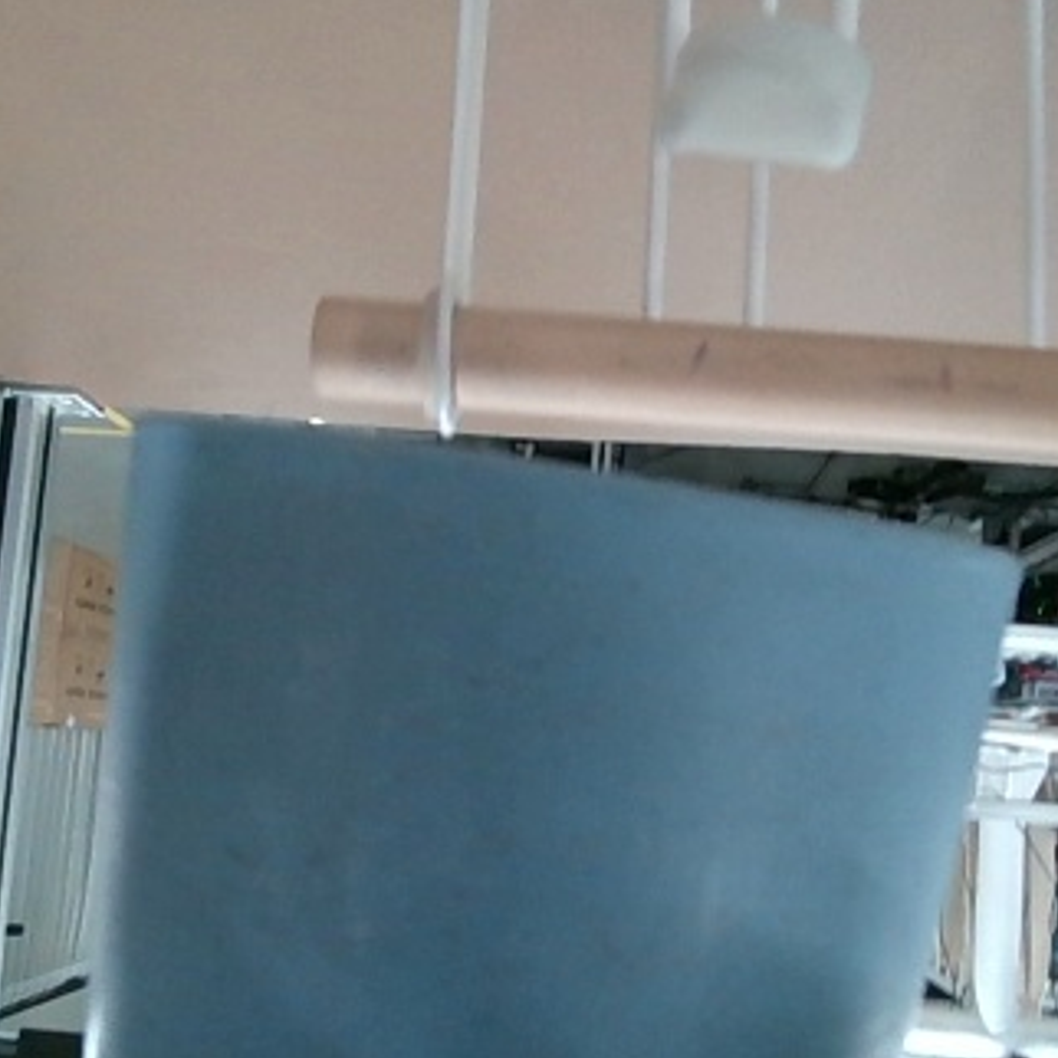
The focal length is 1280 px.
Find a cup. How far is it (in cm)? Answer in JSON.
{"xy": [504, 905], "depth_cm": 9.0}
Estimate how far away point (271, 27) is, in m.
0.400
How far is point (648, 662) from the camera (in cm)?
8.9
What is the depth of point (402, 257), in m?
0.580
